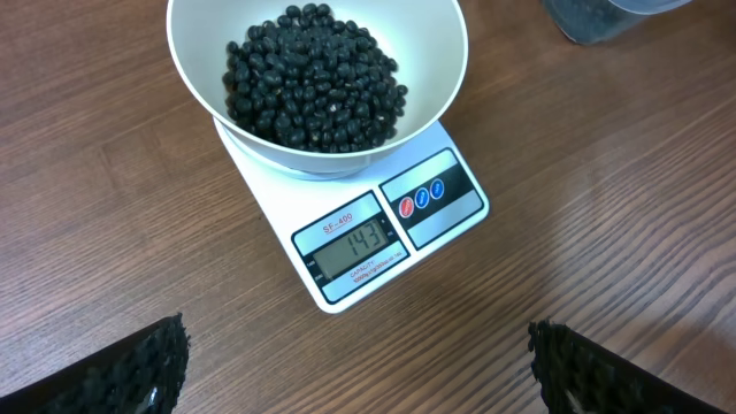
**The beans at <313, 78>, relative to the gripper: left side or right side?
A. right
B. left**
B

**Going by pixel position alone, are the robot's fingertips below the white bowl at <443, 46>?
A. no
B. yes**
B

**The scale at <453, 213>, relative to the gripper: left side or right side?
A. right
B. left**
A

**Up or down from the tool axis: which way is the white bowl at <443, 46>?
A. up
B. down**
A

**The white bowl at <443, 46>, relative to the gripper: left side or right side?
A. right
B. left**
A

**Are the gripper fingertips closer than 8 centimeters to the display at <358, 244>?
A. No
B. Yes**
A

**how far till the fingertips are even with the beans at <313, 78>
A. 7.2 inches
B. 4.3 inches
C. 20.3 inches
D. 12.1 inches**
A

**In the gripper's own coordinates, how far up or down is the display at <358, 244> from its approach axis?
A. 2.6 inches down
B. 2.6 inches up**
A

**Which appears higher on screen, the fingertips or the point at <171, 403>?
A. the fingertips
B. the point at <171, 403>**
A

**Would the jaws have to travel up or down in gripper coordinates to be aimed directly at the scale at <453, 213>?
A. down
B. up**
A

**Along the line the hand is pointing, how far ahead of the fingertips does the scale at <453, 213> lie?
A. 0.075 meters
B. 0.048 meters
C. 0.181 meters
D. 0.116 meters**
C

